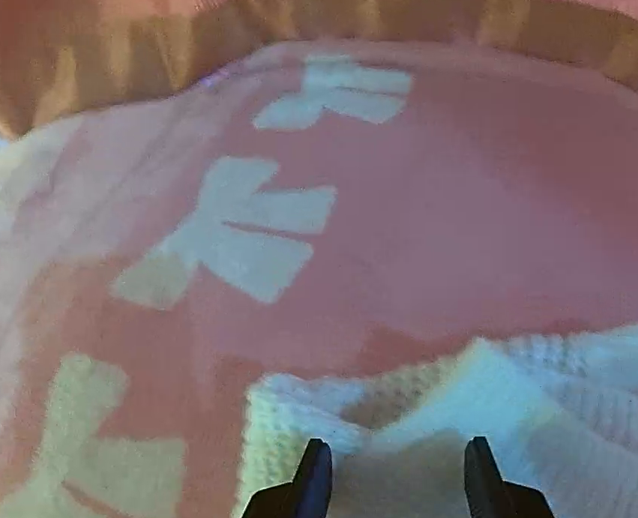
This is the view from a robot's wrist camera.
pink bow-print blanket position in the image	473,217
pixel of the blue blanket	can't see any blue blanket
